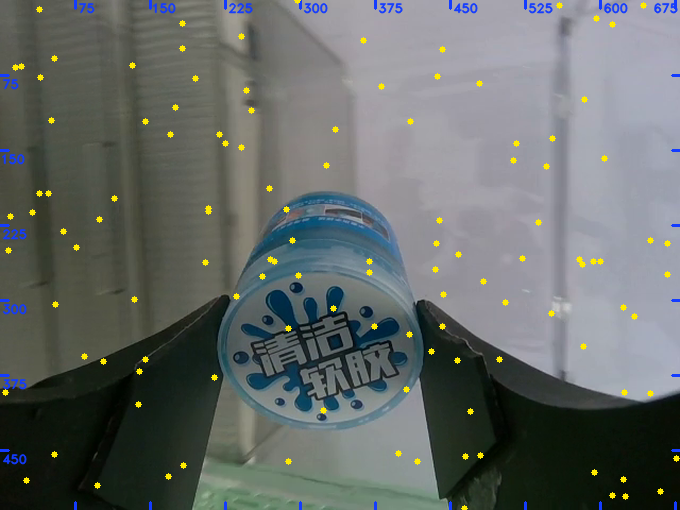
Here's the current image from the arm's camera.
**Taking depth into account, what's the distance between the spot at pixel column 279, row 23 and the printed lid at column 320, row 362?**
Roughly 0.318 m.

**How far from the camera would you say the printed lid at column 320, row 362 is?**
Roughly 0.130 m.

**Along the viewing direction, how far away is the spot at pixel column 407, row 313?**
Roughly 0.123 m.

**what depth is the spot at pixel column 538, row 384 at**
Roughly 0.075 m.

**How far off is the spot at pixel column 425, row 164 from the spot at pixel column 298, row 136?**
Roughly 0.126 m.

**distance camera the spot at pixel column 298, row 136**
Roughly 0.364 m.

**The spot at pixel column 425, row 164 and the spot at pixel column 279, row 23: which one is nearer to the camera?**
The spot at pixel column 279, row 23.

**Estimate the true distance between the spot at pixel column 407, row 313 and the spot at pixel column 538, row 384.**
Roughly 0.051 m.

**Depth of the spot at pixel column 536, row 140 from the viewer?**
Roughly 0.387 m.

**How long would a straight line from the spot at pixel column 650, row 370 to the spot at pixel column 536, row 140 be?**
Roughly 0.240 m.

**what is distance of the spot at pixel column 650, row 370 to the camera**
Roughly 0.384 m.

